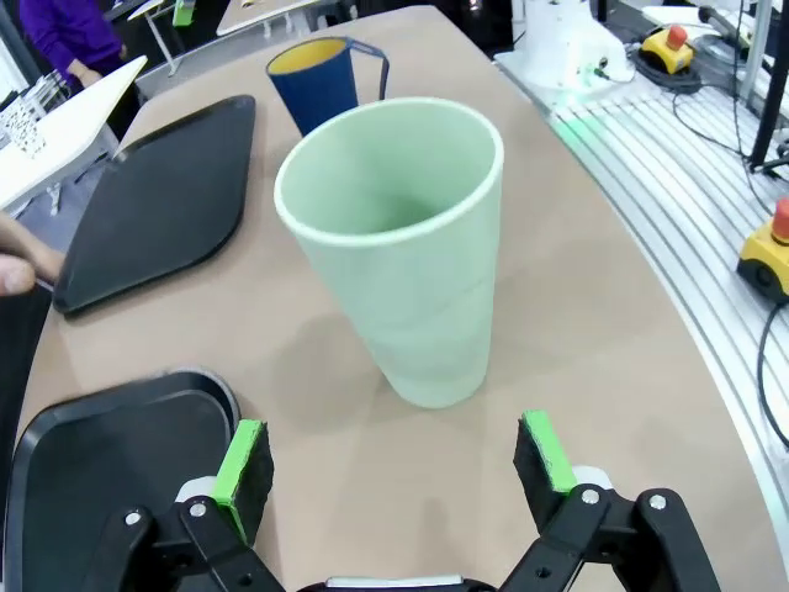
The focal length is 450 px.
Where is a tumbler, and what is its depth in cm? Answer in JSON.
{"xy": [395, 247], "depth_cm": 13.6}
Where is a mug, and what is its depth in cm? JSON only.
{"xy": [323, 77], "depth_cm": 34.4}
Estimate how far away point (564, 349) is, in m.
0.272
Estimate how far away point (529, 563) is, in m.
0.074
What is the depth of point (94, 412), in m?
0.314
